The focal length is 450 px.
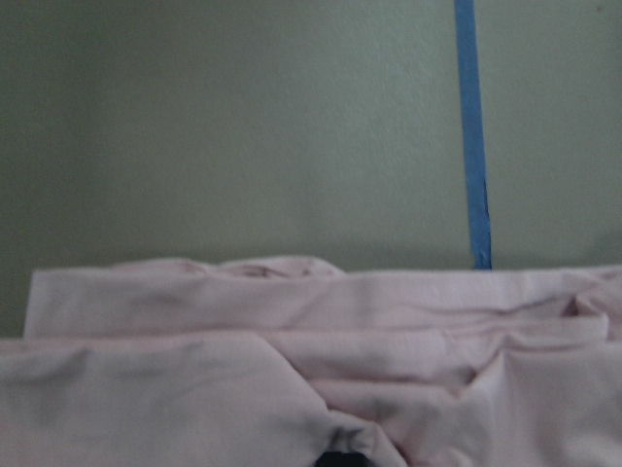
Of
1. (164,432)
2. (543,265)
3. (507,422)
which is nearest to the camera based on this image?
(164,432)

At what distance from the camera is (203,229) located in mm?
172

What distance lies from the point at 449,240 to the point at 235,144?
0.096m

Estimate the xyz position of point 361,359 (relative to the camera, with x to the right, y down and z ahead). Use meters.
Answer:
(0.018, 0.045, 0.167)

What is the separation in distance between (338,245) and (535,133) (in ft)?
0.354

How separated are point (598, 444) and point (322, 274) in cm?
12.8

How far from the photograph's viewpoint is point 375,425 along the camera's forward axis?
0.539 ft

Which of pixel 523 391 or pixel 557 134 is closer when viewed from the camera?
pixel 523 391

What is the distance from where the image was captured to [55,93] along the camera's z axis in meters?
0.172

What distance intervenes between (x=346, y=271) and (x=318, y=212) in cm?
2.6

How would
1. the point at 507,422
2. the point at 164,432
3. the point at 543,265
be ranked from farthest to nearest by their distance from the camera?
the point at 543,265, the point at 507,422, the point at 164,432

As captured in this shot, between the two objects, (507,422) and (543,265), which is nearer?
(507,422)

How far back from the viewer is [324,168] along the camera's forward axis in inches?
7.30

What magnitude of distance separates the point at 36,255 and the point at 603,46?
0.885ft

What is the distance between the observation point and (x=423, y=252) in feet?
0.611

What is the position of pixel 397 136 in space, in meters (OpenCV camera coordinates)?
(0.037, -0.043, 0.194)

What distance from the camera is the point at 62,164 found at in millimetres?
167

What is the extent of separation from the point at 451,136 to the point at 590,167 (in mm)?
69

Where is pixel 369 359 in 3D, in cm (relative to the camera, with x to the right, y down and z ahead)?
(2.1, 4.5, 16.7)

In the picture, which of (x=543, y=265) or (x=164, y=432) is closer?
(x=164, y=432)

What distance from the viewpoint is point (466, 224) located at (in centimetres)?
19.2

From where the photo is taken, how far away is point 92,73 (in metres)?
0.176

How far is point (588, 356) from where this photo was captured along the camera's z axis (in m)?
0.182
